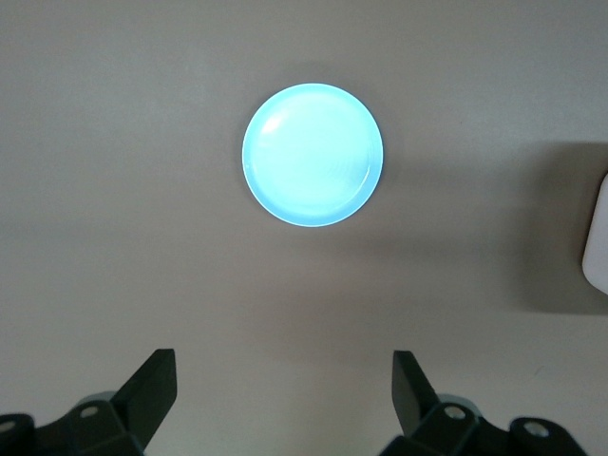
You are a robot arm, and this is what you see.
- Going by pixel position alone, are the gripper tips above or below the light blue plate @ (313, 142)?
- below
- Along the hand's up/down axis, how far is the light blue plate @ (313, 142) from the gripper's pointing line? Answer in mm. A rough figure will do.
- up 153 millimeters
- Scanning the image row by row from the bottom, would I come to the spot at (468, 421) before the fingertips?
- yes
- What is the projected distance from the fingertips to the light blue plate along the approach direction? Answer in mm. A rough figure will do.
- roughly 341 millimeters
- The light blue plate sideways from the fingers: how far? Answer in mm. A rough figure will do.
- right 19 millimeters
